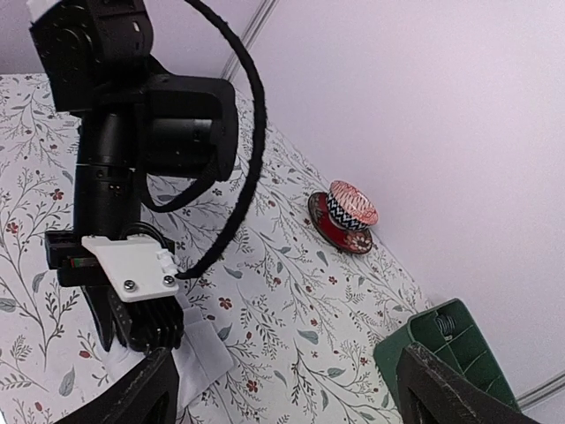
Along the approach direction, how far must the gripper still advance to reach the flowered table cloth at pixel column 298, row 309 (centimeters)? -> 23.8 centimeters in the pointing direction.
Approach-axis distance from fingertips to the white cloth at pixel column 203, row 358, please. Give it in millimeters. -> Something like 125 millimeters.
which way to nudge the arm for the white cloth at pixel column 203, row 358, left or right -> left
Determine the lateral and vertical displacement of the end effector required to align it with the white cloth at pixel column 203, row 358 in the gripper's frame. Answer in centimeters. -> In gripper coordinates, pointing the fingers straight at the white cloth at pixel column 203, row 358 calls for a shift of 8.4 centimeters left and 17.0 centimeters down.
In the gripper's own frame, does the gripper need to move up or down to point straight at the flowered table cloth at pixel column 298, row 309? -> In the end effector's frame, pointing straight at the flowered table cloth at pixel column 298, row 309 requires the gripper to move down.
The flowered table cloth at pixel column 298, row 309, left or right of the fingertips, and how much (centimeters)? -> 2.0 centimeters right to line up with the flowered table cloth at pixel column 298, row 309.
